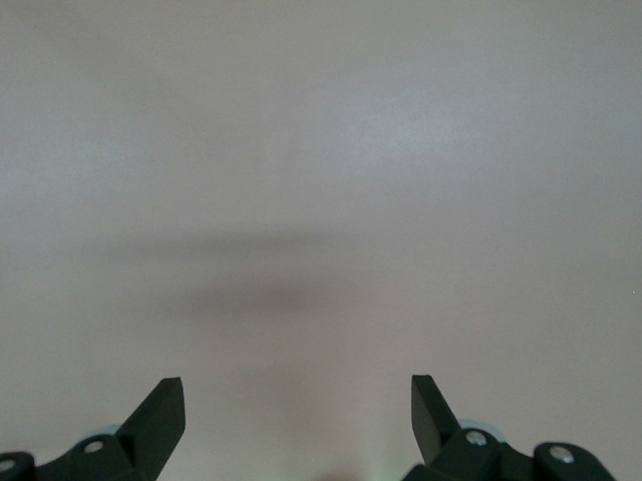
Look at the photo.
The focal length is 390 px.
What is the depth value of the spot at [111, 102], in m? 0.591
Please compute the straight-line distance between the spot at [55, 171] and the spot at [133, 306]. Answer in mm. 249
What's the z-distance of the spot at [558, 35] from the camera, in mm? 539
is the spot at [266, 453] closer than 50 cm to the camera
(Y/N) N.
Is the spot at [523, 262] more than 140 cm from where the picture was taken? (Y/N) N.
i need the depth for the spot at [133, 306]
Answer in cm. 64.8
